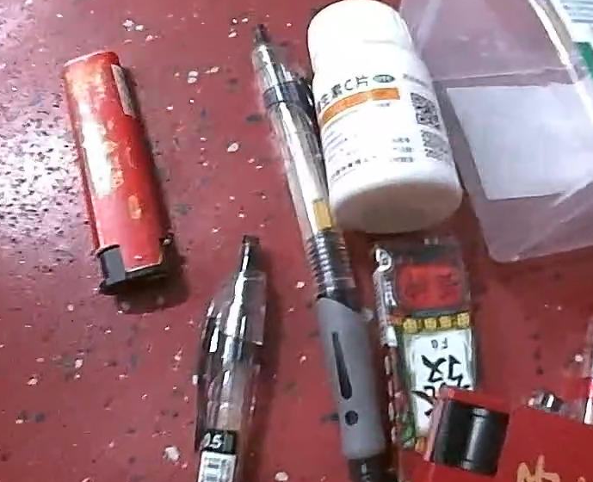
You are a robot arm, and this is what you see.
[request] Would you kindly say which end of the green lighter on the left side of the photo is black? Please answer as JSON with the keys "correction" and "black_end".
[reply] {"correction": "The lighter on the left is red, not green.", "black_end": "the end nearer the bottom of the photo"}
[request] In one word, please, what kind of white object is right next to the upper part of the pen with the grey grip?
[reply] Bottle
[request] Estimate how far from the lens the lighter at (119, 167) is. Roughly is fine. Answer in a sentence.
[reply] From the look of it, the lighter at (119, 167) is 13 cm from the camera.
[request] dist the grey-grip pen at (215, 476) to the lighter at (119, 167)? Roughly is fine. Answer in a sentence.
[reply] The vector from the grey-grip pen at (215, 476) to the lighter at (119, 167) has a length of 8 cm.
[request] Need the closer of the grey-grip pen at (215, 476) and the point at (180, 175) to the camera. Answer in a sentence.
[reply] From the camera's viewpoint, the closer of the grey-grip pen at (215, 476) and the point at (180, 175) is the grey-grip pen at (215, 476).
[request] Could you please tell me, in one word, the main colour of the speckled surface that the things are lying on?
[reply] Red
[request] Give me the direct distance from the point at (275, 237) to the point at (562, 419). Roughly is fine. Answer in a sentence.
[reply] The point at (275, 237) and the point at (562, 419) are 8 cm apart.
